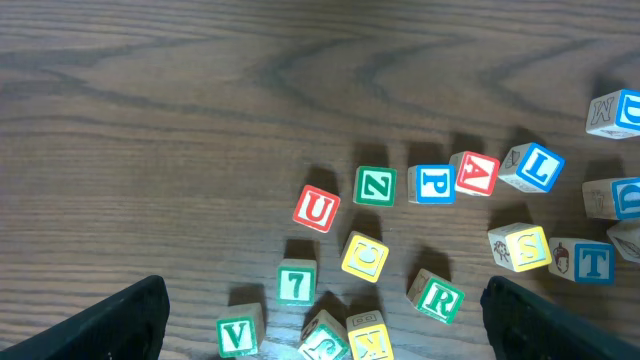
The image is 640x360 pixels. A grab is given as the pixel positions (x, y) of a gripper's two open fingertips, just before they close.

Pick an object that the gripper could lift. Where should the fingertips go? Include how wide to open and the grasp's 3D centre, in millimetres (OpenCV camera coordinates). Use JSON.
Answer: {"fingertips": [[269, 276], [327, 277]], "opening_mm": 50, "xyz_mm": [-20, 82, 277]}

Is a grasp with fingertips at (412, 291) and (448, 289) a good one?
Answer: No

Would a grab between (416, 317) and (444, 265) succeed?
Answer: Yes

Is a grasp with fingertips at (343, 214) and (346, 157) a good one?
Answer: No

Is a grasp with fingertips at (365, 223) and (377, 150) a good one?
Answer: Yes

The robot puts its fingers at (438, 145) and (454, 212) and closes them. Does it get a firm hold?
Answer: Yes

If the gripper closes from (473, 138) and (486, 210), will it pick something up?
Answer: Yes

